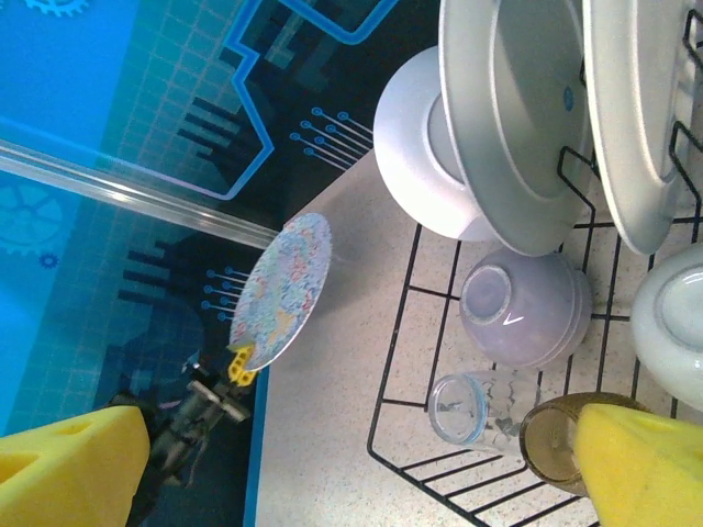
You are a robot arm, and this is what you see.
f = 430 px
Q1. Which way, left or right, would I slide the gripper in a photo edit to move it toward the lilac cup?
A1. right

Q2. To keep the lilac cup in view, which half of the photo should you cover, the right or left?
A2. left

